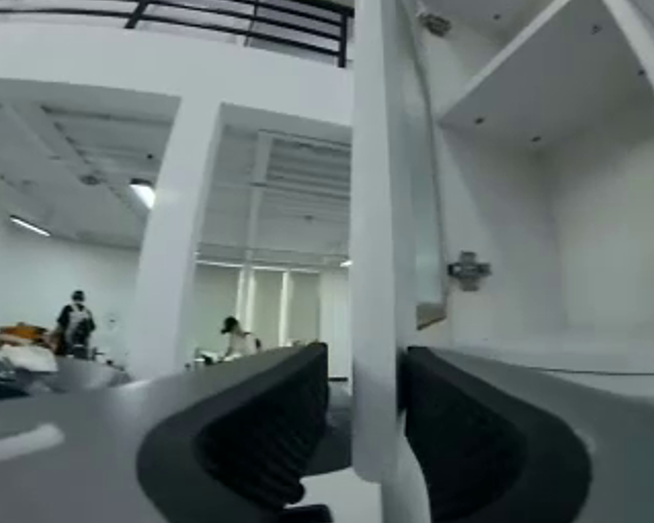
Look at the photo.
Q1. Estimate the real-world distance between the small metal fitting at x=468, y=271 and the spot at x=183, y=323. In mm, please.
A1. 1167 mm

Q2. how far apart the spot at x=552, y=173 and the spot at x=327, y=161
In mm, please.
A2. 1791 mm

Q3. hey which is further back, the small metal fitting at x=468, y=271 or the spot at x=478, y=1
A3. the spot at x=478, y=1

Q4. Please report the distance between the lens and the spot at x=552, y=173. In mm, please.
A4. 366 mm

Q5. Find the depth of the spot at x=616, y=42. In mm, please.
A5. 164 mm

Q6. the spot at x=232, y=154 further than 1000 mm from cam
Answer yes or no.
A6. yes

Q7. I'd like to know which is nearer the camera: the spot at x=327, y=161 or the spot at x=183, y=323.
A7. the spot at x=183, y=323

